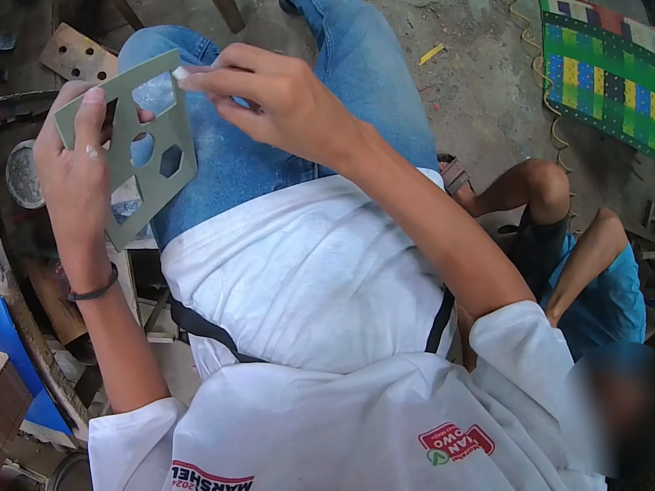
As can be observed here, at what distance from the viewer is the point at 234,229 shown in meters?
0.298

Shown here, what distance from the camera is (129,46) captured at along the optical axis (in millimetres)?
281

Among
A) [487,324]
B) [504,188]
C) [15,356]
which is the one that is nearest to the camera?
[487,324]

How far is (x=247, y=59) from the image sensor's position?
0.191 meters

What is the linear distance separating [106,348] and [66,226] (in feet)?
0.380

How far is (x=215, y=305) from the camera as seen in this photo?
300 millimetres

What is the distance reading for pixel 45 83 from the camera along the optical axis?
1.233 ft

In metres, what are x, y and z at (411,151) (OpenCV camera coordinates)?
(0.097, -0.105, 0.339)

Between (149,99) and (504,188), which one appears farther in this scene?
(504,188)

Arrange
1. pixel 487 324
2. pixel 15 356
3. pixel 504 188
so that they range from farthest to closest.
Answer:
pixel 504 188 → pixel 15 356 → pixel 487 324

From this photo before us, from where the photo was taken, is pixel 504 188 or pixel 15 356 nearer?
pixel 15 356

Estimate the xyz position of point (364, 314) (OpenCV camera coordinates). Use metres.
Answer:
(0.036, 0.064, 0.293)

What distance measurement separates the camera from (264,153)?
12.18 inches

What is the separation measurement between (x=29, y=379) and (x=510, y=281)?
2.252ft

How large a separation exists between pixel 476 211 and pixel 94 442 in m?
0.996

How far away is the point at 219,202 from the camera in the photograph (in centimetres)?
29.9

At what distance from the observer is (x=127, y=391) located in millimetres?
230

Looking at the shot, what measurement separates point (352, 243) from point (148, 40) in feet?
1.093

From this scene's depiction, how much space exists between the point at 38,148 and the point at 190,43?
26.3 cm

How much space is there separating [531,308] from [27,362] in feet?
2.169

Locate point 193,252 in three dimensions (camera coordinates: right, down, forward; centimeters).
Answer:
(-13.2, 0.6, 29.6)

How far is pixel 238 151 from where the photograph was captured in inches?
11.93
